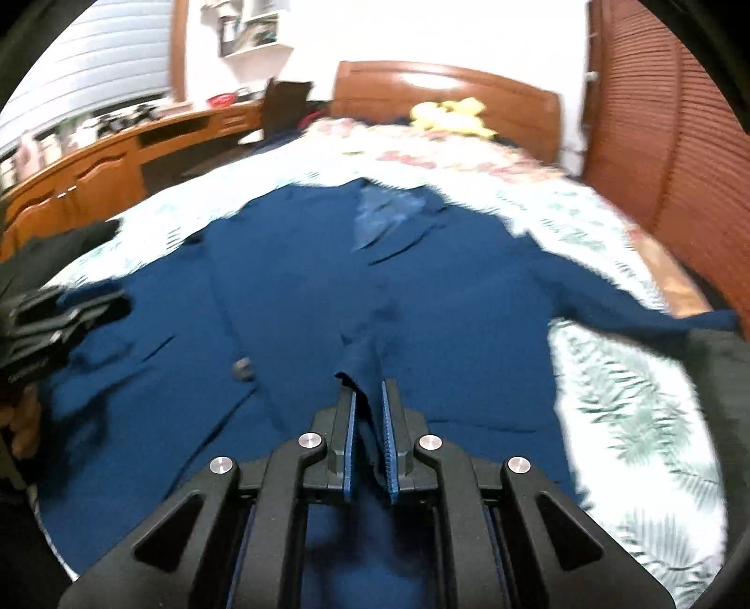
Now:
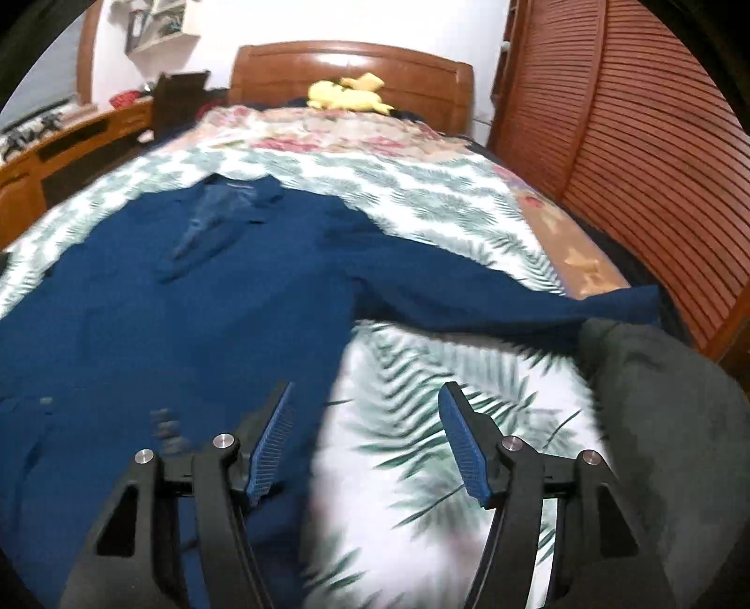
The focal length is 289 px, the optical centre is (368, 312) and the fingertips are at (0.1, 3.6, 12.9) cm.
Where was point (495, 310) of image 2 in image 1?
[634, 319]
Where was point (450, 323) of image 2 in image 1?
[610, 325]
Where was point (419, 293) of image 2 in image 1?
[590, 300]
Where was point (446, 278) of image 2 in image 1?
[604, 292]
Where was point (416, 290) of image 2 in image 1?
[593, 299]
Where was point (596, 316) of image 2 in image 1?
[697, 327]
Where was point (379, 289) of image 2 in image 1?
[568, 296]
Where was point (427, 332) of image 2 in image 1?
[596, 330]
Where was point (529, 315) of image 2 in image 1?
[655, 323]
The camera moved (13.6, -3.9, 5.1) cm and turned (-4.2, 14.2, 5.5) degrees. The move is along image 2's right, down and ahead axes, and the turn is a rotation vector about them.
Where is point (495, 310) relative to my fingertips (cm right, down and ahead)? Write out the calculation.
In image 1: (634, 319)
Lens distortion: too large to triangulate
Depth by eye ≈ 26.4 cm
Right of the camera ≈ 12.5 cm
Down from the camera ≈ -0.1 cm
Offset = (right, down, depth) - fingertips = (12.5, -0.1, 26.4) - (0.1, 3.6, 12.9) = (12.4, -3.7, 13.5) cm
Between the fingers? no
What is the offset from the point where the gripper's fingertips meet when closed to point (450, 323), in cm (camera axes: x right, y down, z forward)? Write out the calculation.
In image 1: (610, 325)
Lens distortion: too large to triangulate
Depth by eye ≈ 25.9 cm
Right of the camera ≈ 7.6 cm
Down from the camera ≈ 1.0 cm
Offset = (right, down, depth) - fingertips = (7.6, 1.0, 25.9) - (0.1, 3.6, 12.9) = (7.5, -2.6, 13.0) cm
Between the fingers? no
